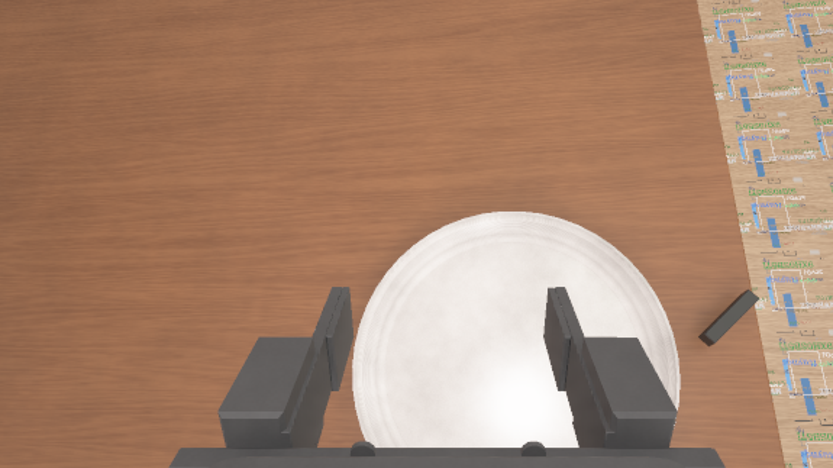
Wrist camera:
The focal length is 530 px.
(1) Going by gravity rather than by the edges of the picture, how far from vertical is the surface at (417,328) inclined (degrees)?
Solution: 90 deg
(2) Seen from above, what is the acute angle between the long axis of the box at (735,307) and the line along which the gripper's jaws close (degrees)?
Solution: 41 deg
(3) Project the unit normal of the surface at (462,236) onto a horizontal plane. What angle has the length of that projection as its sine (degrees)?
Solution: 32 deg
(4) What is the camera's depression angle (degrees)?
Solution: 67 deg
